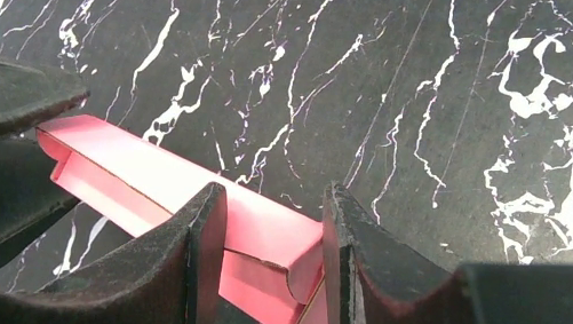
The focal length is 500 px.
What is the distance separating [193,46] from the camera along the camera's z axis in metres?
0.308

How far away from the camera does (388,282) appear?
7.3cm

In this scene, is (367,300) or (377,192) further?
(377,192)

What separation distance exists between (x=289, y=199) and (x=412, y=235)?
0.063m

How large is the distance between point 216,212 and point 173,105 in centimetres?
19.0

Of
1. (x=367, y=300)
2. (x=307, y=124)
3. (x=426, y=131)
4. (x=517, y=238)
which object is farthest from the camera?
(x=307, y=124)

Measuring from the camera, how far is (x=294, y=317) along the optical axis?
5.84 inches

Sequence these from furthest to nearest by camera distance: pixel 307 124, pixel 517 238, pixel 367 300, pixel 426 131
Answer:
1. pixel 307 124
2. pixel 426 131
3. pixel 517 238
4. pixel 367 300

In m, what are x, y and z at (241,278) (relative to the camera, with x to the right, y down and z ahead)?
(-0.014, 0.036, 0.155)

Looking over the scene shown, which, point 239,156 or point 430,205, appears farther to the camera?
point 239,156

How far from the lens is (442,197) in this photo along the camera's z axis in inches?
8.54

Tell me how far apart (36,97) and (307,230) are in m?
0.111

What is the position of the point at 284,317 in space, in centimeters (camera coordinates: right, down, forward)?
(-0.1, 4.6, 14.9)

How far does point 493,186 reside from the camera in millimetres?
209

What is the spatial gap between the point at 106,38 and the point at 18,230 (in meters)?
0.167

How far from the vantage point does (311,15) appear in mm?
277

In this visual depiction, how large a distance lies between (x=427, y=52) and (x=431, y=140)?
0.152ft

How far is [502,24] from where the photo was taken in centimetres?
22.7

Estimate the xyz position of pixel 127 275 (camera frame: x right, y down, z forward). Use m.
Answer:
(-0.025, 0.018, 0.080)

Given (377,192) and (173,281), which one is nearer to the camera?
(173,281)

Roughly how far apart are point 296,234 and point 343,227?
0.146 ft

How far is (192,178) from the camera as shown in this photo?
174 mm

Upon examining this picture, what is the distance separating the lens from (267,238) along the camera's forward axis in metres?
0.148
